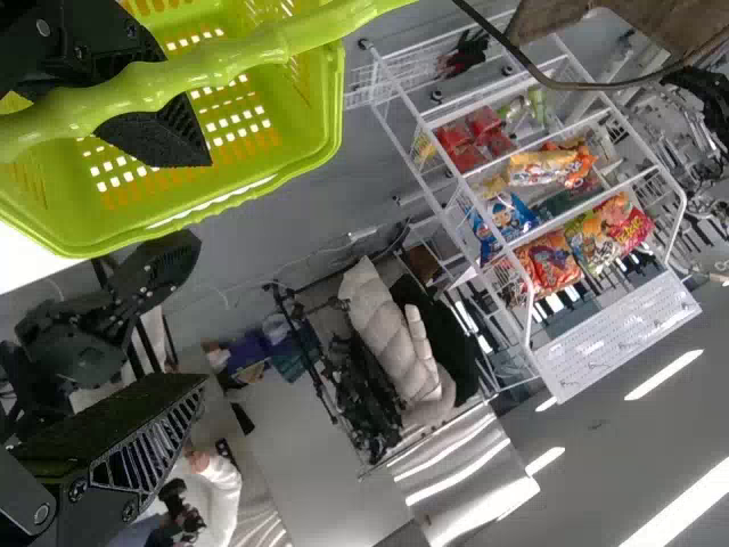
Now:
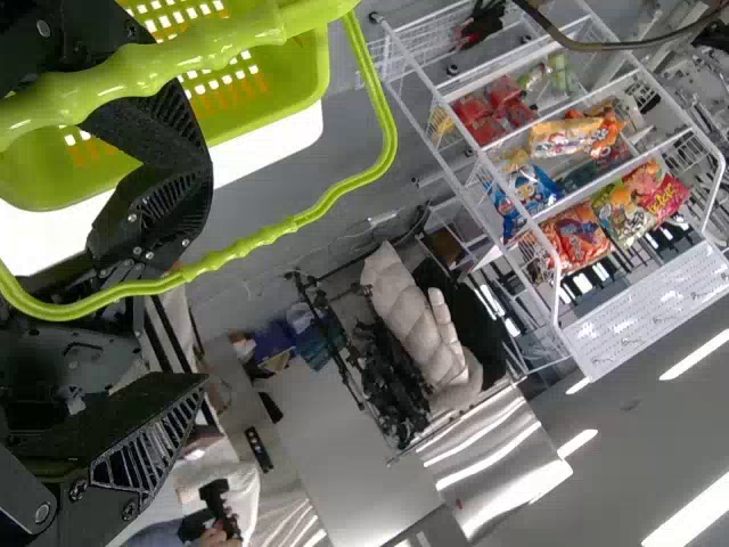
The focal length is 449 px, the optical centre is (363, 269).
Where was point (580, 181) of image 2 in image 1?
[554, 209]
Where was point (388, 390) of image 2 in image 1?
[362, 404]
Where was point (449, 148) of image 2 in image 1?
[431, 171]
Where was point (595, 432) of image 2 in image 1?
[562, 450]
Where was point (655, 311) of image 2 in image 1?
[620, 337]
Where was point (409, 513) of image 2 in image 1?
[377, 528]
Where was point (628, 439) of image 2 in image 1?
[593, 457]
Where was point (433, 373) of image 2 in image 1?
[407, 388]
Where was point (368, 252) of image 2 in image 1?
[347, 266]
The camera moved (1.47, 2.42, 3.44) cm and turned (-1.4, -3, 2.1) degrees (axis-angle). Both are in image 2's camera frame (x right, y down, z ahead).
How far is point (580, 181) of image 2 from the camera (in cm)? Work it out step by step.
Match in image 1: (554, 209)
Lens distortion: small
With the camera's turn undone = (554, 209) rotated by (1.4, 3, -2.1) degrees = (581, 189)
Shift in y = 189 - 181 = 8 px, too small to triangulate
Estimated depth ≈ 189.6 cm
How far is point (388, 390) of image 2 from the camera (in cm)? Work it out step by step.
Match in image 1: (362, 404)
Lens distortion: small
With the camera's turn undone = (362, 404) rotated by (1.4, 3, -2.1) degrees = (390, 392)
Shift in x = 390 - 388 = 2 px, too small to triangulate
Estimated depth ≈ 318.0 cm
